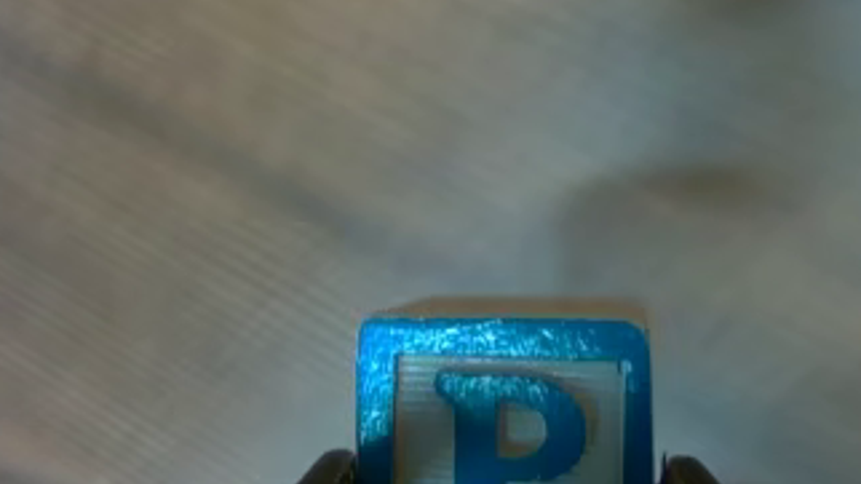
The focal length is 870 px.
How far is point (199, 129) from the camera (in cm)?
18.2
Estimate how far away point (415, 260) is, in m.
0.17
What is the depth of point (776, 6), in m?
0.15
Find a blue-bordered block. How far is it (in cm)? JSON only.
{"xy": [506, 399], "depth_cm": 8.9}
